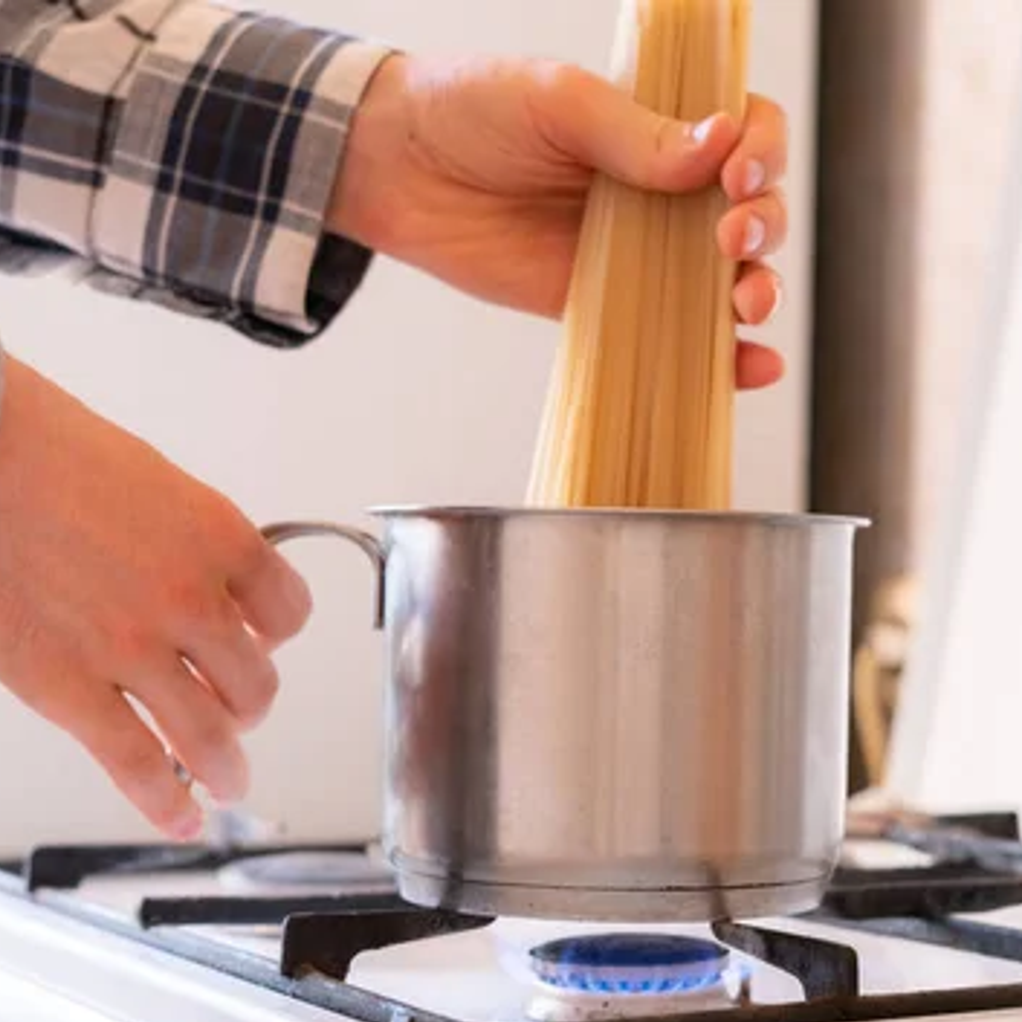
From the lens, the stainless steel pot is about 98 centimeters away.
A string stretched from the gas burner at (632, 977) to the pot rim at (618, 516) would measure 16 centimeters.
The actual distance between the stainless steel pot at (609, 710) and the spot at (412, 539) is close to 9 centimeters.
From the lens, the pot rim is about 97 centimeters away.
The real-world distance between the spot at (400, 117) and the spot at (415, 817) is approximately 35 centimeters.
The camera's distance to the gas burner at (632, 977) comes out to 104 centimeters.
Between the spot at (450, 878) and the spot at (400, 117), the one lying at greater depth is the spot at (400, 117).
